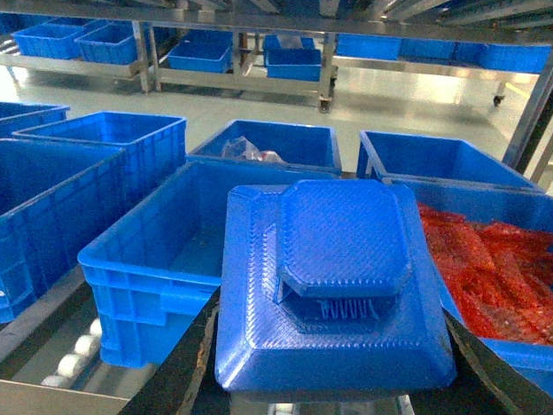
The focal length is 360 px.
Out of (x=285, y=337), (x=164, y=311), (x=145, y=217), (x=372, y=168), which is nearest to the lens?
(x=285, y=337)

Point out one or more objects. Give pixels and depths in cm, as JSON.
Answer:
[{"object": "empty blue bin", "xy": [143, 272], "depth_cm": 38.9}]

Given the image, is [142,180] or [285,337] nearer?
[285,337]

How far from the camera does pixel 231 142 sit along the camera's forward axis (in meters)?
1.047

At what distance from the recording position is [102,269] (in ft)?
1.298

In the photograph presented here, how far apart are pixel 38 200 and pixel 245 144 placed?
1.827 ft

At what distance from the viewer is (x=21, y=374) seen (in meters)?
0.473

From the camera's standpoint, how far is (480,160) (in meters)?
1.003

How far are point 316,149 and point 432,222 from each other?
56.2 cm

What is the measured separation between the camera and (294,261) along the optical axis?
0.209 feet

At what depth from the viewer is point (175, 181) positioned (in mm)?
667

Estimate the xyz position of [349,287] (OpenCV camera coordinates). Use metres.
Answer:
(0.013, 0.014, 0.061)

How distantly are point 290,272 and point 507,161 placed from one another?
1168mm

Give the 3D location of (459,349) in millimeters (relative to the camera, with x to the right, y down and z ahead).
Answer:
(35, 27, 67)

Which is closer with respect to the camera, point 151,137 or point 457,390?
point 457,390

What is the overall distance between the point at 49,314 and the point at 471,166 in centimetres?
109.1

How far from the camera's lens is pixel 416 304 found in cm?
6.7

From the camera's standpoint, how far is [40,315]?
524 mm
